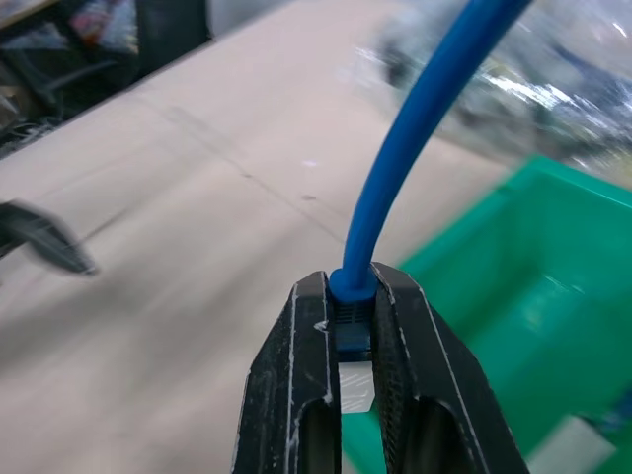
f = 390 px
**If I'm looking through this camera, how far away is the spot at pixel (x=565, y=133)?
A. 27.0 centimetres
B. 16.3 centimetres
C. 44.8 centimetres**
A.

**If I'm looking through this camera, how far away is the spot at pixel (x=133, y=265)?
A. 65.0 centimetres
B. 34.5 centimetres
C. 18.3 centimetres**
B.

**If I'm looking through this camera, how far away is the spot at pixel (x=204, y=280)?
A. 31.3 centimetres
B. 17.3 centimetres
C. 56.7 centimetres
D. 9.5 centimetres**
A.

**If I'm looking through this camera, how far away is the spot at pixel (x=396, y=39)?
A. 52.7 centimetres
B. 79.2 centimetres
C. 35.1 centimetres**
C.

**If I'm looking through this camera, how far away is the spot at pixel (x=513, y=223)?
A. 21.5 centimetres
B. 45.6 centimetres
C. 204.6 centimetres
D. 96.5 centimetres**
A.

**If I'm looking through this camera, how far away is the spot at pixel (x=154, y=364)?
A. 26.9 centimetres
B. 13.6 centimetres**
A.

